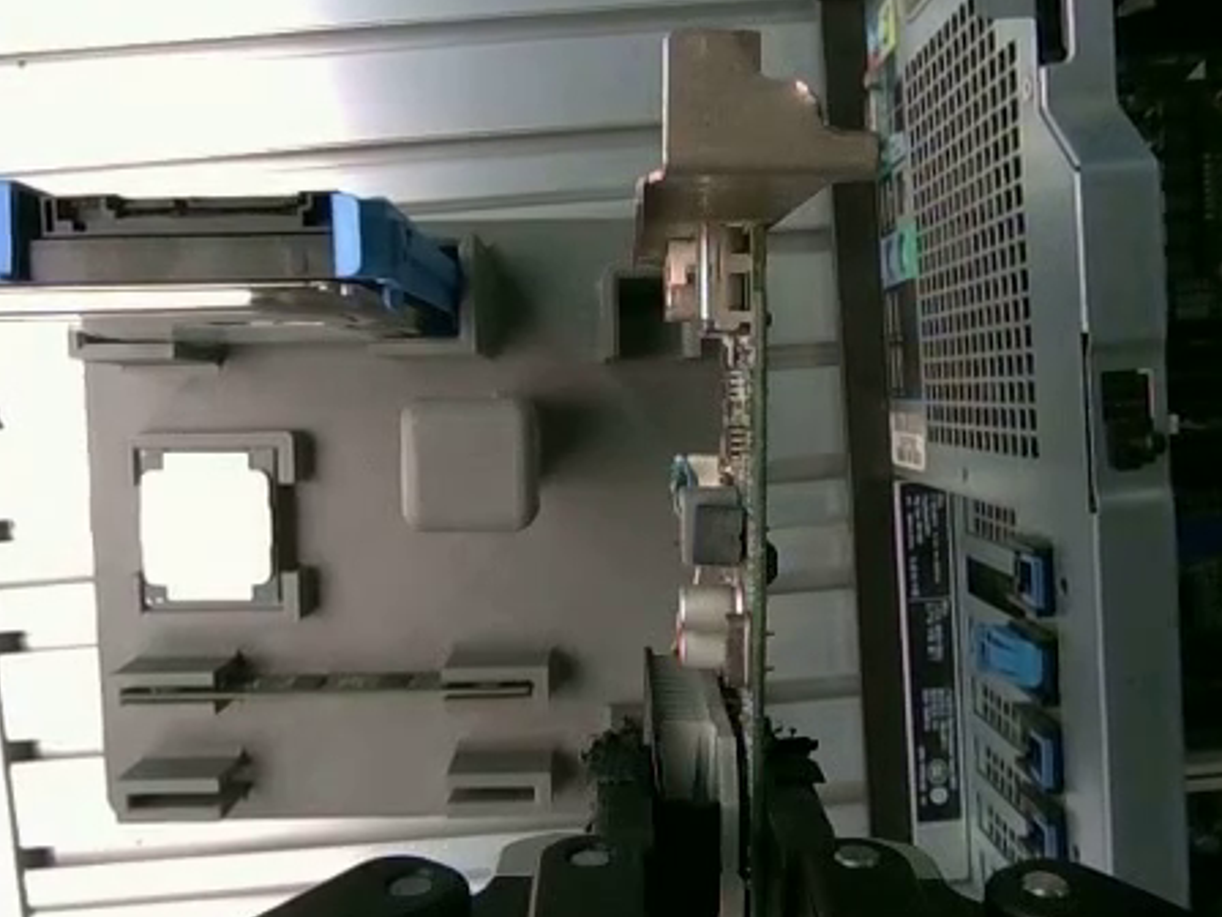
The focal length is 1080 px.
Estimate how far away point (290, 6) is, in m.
0.37
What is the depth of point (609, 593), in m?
0.38
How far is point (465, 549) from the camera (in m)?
0.38
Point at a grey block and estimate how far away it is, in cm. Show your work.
Position in the image: (465, 446)
Endpoints: (402, 465), (535, 465)
Size in the image = 535 − 402 = 133 px
Physical size ≈ 2.9 cm
Distance from the camera = focal length × physical size ÷ size in the image = 1080 × 2.9 ÷ 133 = 23.5 cm
